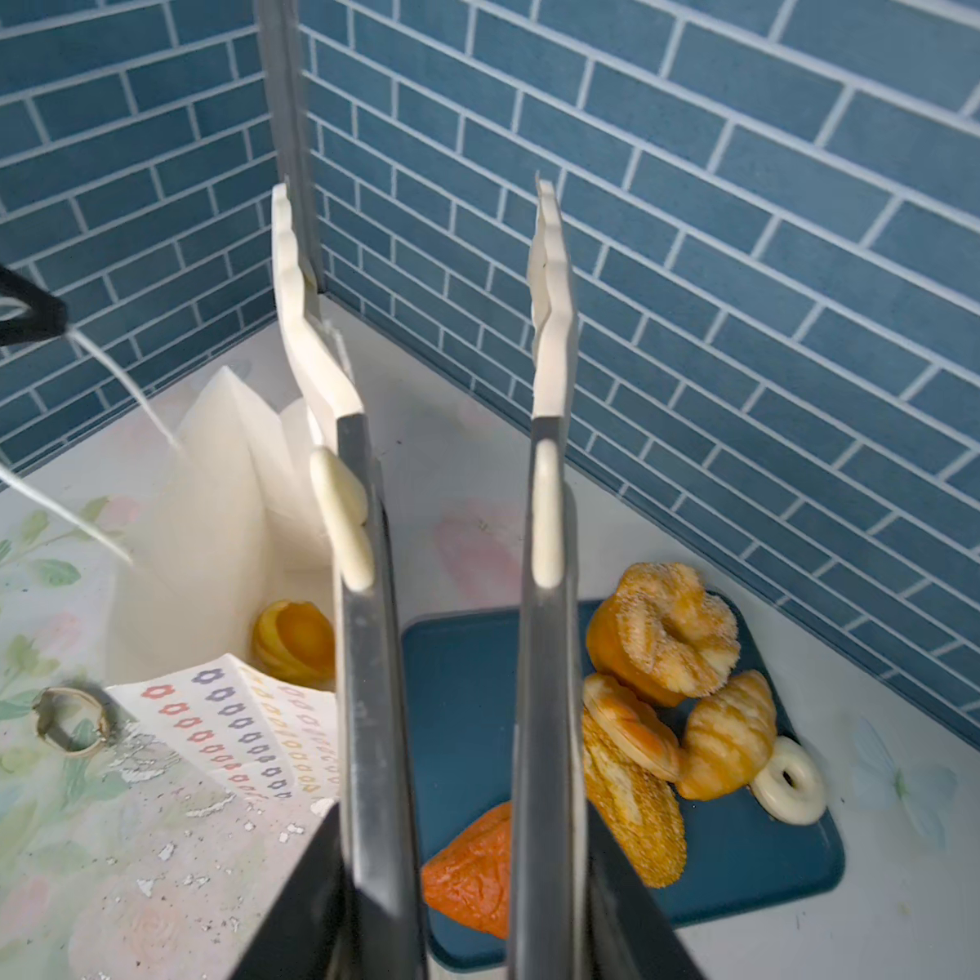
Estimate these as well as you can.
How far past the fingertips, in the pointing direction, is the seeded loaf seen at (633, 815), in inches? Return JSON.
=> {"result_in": 9.2}
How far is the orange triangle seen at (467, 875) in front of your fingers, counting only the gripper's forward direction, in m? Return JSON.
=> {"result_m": 0.205}
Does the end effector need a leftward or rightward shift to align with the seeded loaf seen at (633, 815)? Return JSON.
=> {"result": "right"}
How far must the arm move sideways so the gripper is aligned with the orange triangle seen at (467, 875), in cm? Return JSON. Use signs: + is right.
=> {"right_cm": 1.4}
